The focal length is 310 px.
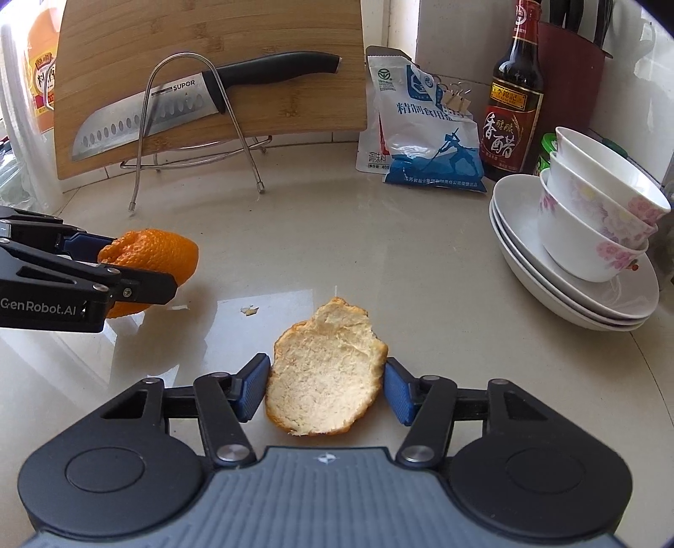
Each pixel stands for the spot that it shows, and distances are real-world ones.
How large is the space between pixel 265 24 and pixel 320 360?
1.021ft

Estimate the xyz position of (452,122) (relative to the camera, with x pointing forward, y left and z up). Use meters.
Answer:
(0.292, -0.138, 0.185)

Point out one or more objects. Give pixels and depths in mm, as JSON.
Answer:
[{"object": "blue-and-white salt bag", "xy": [425, 139], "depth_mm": 285}, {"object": "black-handled knife", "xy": [177, 109], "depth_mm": 242}, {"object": "small peel crumb", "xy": [250, 311], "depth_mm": 200}, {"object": "wooden cutting board", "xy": [239, 31], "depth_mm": 222}, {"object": "dark vinegar bottle", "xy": [515, 97], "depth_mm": 254}]

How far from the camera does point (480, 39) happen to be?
28.8 centimetres

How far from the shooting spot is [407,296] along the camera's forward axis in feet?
0.685

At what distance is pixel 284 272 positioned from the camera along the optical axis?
22.4cm

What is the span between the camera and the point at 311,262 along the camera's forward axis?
23.1 cm

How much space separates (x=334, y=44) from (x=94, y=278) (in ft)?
0.967

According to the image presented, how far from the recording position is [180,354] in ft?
0.577

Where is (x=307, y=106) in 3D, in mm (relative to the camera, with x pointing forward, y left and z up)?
(270, 20, 180)

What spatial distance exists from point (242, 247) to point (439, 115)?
25.3 cm

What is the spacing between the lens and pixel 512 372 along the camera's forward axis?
0.168m

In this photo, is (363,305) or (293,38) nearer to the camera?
(363,305)

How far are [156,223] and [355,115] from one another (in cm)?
22.4

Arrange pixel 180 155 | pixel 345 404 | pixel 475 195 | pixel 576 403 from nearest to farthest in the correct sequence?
pixel 345 404
pixel 576 403
pixel 475 195
pixel 180 155

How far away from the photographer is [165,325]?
190mm

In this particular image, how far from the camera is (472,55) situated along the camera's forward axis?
30.9 centimetres

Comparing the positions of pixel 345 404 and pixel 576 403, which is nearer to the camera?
pixel 345 404
